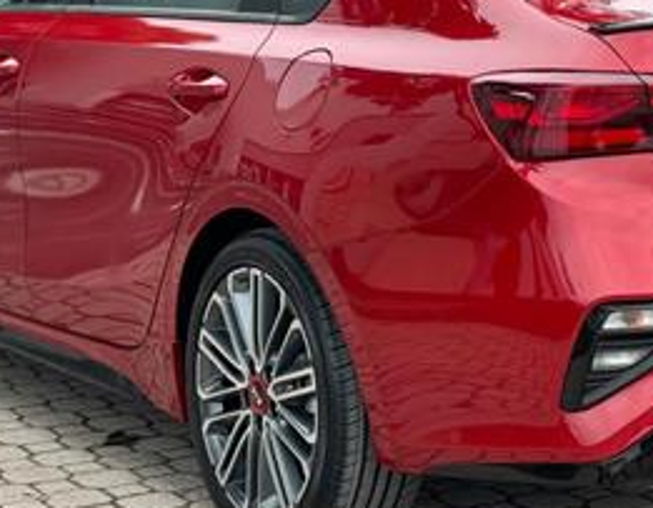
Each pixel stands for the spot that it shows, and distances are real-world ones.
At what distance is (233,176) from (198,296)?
37cm

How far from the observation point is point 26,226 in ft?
19.0

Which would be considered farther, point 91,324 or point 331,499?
point 91,324

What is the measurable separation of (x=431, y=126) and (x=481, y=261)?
311 millimetres

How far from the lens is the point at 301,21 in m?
4.86

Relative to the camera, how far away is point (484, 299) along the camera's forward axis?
4.23 m

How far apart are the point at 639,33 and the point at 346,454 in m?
1.15

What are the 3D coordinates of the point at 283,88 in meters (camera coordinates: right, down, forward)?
(-0.10, -0.37, 4.77)

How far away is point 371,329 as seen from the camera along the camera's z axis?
14.7ft

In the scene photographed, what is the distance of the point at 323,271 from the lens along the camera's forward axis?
4.59 metres

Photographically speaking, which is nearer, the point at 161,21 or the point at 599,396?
the point at 599,396

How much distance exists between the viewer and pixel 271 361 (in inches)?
191

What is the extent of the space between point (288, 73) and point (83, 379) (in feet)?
4.37

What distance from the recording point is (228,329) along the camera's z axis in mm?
4986

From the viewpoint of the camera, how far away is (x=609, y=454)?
4090mm

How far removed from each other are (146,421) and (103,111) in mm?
1176

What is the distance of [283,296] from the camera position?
4780mm

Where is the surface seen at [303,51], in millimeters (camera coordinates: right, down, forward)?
(-51, -455, 4766)

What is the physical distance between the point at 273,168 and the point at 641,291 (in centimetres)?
102

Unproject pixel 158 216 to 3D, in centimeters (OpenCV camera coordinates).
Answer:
(-40, -9, 518)
